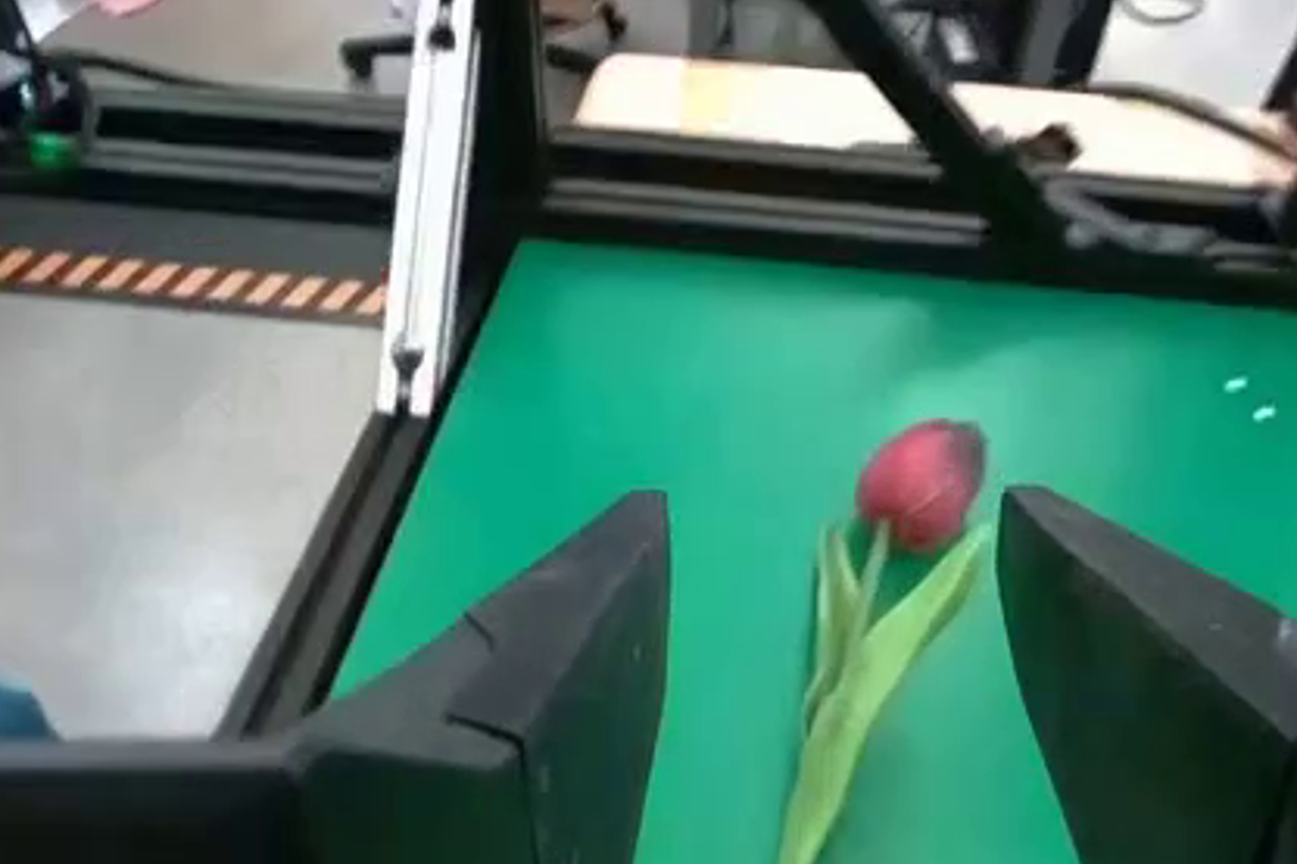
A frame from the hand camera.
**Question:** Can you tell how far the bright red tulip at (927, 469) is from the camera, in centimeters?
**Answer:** Around 30.5 centimeters

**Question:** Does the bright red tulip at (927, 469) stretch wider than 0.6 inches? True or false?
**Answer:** True

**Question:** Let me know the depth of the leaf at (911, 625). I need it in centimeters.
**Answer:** Around 26.3 centimeters

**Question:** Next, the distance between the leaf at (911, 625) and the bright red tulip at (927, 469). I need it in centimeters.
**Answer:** Around 5.7 centimeters

